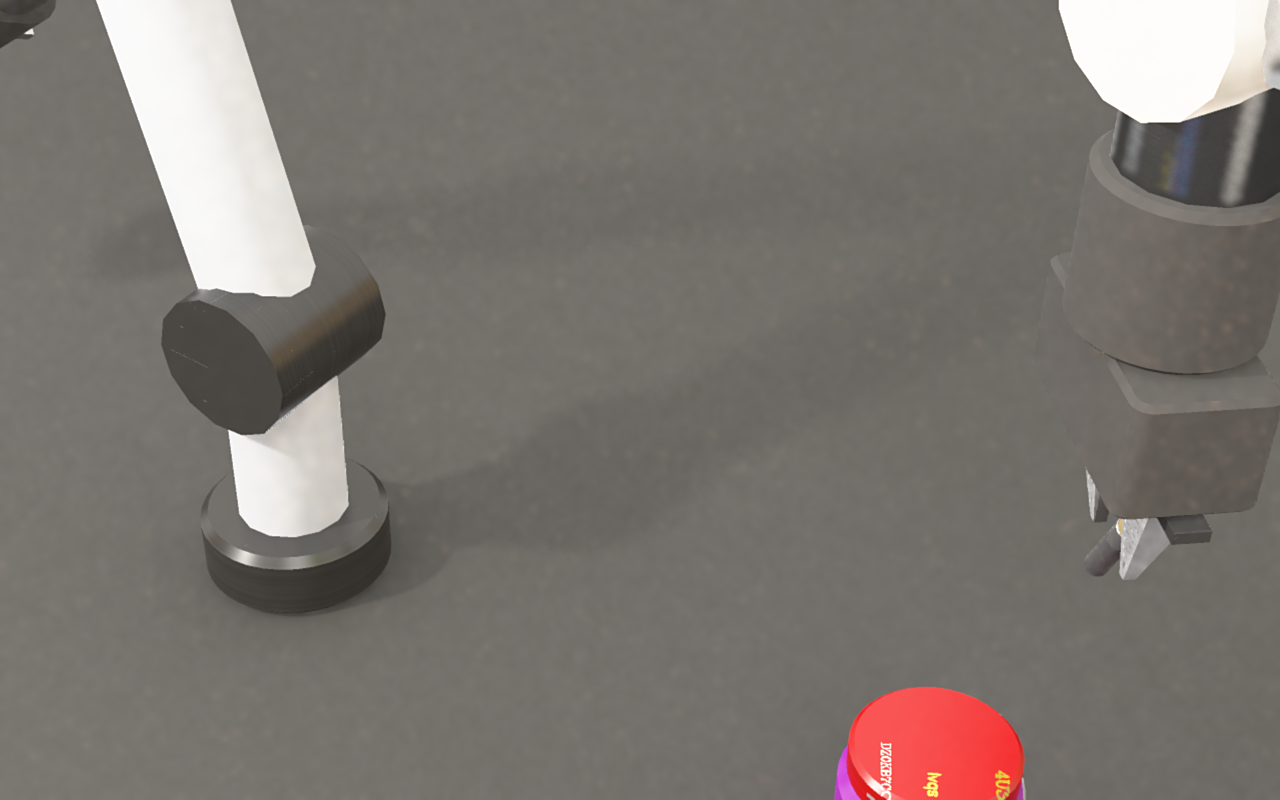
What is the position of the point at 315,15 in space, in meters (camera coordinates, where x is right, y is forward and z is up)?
(-0.245, 1.465, 0.290)

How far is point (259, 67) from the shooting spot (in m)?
1.393

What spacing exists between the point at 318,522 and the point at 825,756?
10.32 inches

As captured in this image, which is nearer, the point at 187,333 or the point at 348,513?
the point at 187,333

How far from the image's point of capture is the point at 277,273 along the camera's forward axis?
846mm

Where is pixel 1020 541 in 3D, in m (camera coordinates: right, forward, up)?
(0.192, 0.982, -0.072)

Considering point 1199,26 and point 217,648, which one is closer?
point 1199,26

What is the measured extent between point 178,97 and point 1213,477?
438mm

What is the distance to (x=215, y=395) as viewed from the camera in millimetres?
867

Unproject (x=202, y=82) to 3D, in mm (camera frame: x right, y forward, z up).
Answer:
(-181, 802, 131)

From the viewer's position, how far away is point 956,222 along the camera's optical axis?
4.054 feet

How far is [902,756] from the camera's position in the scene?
0.720 metres

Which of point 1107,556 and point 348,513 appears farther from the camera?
point 348,513

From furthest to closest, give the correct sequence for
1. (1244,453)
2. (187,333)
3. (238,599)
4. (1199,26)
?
(238,599) > (187,333) > (1244,453) > (1199,26)

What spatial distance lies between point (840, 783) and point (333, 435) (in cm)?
30.6

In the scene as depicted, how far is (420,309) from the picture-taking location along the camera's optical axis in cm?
114.3

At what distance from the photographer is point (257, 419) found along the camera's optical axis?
2.823ft

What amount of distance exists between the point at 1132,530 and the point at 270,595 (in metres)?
0.406

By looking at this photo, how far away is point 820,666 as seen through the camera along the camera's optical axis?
90.6cm

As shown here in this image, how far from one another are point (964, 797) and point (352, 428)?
45.8 cm

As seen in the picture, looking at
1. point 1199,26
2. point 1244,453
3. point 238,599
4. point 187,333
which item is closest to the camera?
point 1199,26

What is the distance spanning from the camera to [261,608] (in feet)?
3.030

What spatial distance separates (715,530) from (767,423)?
0.317ft
